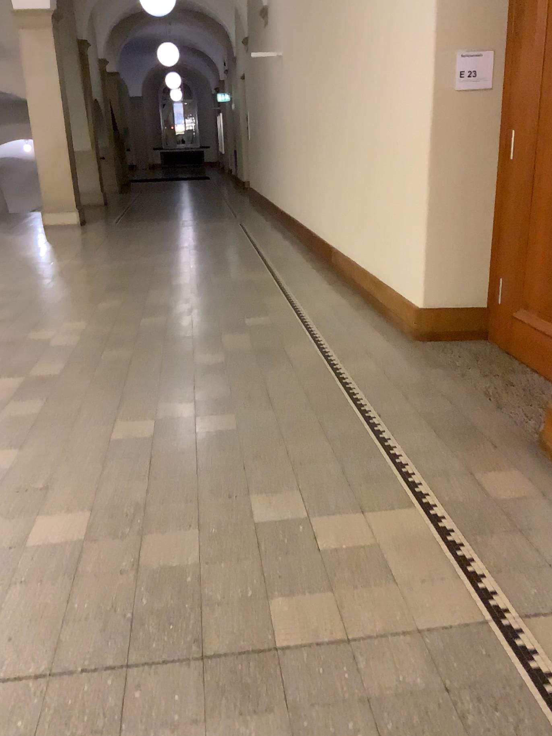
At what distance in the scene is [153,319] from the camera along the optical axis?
4917mm

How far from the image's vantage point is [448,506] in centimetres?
240

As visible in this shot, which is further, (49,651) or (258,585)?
(258,585)

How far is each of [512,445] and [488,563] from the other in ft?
2.90

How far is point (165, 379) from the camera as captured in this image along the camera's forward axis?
3.76m

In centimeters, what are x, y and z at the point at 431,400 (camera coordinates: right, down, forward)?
(80, 17, 333)

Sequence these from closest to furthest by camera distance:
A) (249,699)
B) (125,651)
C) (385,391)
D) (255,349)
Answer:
(249,699) < (125,651) < (385,391) < (255,349)

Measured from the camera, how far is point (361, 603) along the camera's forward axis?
1922 millimetres

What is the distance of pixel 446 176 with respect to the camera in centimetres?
393

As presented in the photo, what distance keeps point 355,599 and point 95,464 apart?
136cm

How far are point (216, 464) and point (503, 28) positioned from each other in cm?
291

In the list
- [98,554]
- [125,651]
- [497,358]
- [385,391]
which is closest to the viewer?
[125,651]

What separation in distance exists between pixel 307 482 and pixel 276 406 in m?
0.79

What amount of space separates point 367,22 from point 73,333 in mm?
3204

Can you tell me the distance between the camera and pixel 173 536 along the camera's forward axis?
89.4 inches

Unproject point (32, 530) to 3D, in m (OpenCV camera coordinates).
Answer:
(-0.88, 0.58, 2.32)

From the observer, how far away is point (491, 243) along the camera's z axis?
13.1 feet

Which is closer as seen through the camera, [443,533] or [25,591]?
[25,591]

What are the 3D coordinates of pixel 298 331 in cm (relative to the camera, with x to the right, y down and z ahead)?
(15, -26, 452)

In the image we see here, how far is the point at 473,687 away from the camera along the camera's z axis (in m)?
1.63

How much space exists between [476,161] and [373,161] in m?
1.17

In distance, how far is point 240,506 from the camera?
2455 millimetres

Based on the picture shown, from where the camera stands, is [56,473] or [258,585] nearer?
[258,585]
